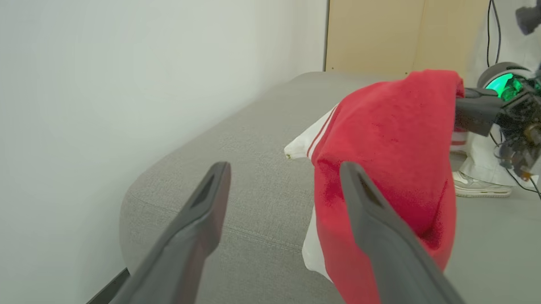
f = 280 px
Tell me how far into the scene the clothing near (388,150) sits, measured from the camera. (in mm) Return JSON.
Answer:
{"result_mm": 172}
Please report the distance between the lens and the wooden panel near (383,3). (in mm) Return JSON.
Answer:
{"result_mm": 1531}
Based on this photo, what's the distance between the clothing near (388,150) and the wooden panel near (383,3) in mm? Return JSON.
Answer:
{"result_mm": 1725}
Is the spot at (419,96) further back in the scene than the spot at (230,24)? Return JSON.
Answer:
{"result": false}
